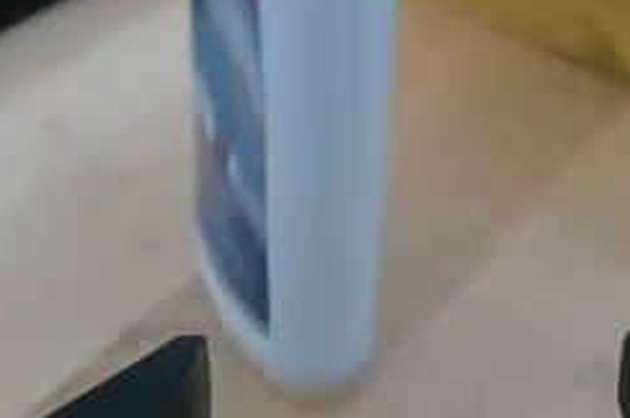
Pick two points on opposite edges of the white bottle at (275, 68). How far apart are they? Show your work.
True size: about 3.1 cm
Endpoints: (194, 68), (391, 68)
Apparent size = 391 - 194 = 197 px
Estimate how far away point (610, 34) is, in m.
0.233
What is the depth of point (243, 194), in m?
0.138
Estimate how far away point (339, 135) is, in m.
0.126
